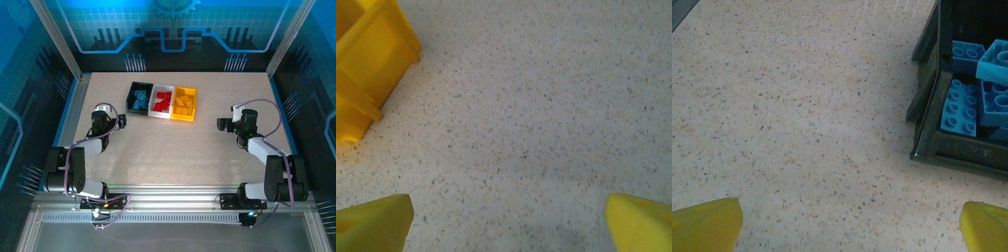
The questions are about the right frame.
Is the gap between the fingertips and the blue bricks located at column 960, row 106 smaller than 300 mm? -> yes
